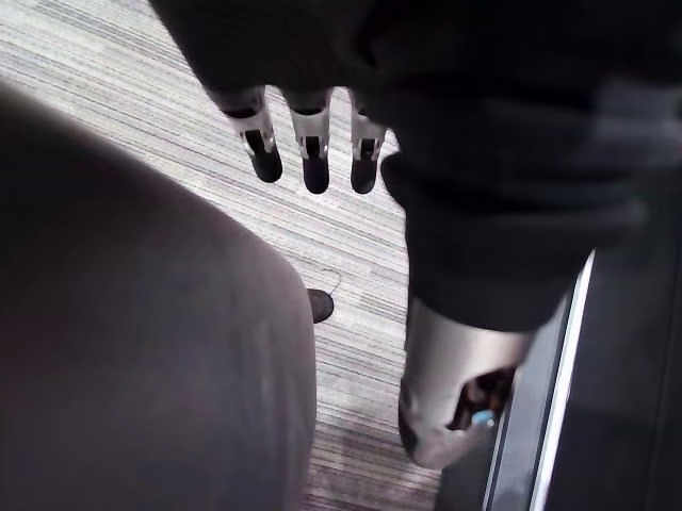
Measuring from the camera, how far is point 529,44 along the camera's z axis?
44 millimetres

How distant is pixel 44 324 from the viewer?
90 millimetres

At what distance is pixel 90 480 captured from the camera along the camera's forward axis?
0.287 feet

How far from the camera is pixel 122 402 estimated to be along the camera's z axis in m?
0.099

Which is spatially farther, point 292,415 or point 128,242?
point 292,415

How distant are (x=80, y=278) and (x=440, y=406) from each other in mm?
113

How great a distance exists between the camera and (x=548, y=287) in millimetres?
66

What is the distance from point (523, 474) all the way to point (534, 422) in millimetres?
83

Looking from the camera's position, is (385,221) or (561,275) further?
(385,221)

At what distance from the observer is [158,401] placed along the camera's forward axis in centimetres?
10.7

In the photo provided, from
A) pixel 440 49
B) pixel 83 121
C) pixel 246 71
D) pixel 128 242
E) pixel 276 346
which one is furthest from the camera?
pixel 83 121

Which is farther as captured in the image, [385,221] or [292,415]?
[385,221]

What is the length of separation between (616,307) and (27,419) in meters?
0.770

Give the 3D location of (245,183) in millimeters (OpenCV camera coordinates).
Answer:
(-195, -152, 601)

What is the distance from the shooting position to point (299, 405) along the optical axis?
0.166 meters

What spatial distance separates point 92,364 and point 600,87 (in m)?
0.135

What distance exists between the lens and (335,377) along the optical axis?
59.6 centimetres

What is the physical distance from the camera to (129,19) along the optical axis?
0.581 m

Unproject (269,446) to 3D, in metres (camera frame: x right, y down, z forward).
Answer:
(-0.036, 0.079, 0.141)

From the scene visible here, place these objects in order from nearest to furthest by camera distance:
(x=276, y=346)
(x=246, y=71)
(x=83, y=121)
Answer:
(x=246, y=71) → (x=276, y=346) → (x=83, y=121)

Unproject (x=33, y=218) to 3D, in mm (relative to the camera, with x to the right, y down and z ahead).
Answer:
(-96, -14, 98)

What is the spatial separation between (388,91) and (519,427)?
0.622 meters

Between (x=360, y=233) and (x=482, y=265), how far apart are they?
58.0 centimetres
